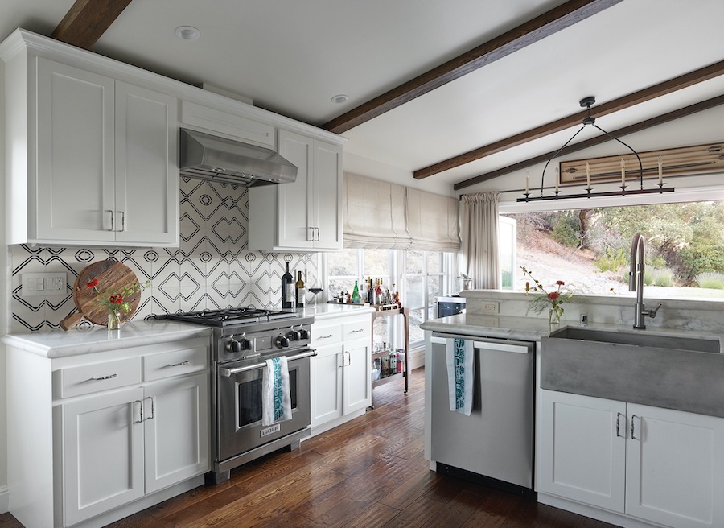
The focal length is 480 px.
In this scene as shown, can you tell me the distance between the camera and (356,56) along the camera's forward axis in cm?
304

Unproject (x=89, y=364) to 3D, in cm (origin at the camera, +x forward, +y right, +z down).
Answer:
(228, -131, 48)

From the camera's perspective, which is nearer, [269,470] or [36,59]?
[36,59]

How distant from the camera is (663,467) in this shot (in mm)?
2238

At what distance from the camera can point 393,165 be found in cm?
535

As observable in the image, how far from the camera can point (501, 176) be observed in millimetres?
6391

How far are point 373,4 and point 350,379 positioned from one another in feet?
8.79

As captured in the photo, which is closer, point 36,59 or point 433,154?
point 36,59

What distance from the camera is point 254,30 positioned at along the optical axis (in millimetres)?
2637

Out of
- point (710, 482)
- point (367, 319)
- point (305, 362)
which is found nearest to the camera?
point (710, 482)

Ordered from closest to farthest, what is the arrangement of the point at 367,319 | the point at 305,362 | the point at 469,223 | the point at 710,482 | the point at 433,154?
the point at 710,482, the point at 305,362, the point at 367,319, the point at 433,154, the point at 469,223

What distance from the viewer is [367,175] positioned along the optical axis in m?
4.95

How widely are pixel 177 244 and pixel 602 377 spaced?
2483 mm

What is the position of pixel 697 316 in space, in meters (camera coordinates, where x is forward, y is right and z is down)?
(2.67, 1.88, 0.30)

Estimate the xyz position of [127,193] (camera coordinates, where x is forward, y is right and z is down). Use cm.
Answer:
(265, -131, -39)

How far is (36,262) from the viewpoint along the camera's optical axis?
2609 millimetres

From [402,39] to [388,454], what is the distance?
2.72m

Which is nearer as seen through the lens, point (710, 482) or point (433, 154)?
point (710, 482)

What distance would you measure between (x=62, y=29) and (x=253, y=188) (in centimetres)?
160

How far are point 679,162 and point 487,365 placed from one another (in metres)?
3.96

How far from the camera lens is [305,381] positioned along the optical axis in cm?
334

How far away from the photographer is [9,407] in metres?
2.51

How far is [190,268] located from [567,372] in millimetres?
2497
